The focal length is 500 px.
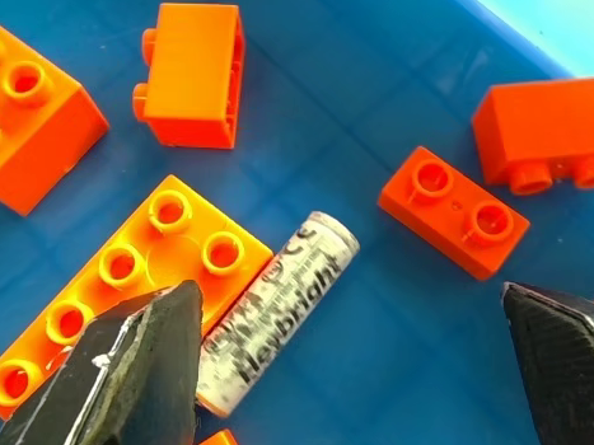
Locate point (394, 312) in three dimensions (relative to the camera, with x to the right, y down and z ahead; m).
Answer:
(0.022, 0.021, 0.114)

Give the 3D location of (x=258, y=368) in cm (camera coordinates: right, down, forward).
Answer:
(-0.8, 3.1, 10.4)

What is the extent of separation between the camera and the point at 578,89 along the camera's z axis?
0.114 meters

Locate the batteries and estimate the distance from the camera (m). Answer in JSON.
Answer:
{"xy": [270, 305], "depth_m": 0.104}

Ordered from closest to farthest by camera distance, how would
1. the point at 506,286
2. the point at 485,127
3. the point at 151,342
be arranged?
the point at 151,342 → the point at 506,286 → the point at 485,127

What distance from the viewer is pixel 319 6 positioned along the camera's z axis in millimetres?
141

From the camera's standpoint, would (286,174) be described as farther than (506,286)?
Yes

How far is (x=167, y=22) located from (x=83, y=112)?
0.097ft

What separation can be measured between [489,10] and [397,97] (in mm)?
36

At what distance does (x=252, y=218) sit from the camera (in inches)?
4.77

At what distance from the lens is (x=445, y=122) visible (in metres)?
0.129

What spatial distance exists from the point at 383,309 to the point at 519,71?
72 mm

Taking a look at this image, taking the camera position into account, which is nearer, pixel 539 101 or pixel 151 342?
pixel 151 342

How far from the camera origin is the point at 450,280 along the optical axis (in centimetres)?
11.6

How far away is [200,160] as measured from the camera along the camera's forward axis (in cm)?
12.6

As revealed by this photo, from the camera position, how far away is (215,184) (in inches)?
4.87

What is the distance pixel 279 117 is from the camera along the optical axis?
0.427ft
